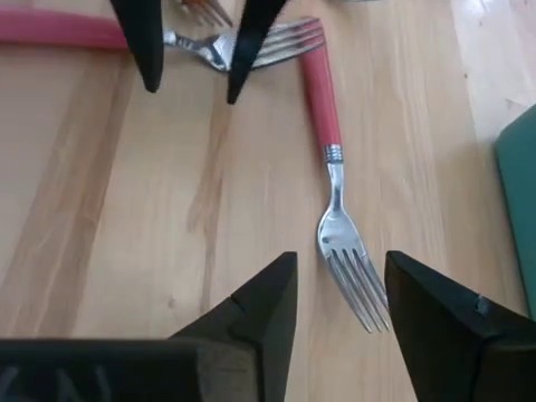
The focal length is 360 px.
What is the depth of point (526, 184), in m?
0.236
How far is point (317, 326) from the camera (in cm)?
16.3
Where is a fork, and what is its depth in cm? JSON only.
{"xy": [342, 247], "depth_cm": 18.4}
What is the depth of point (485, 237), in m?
0.231
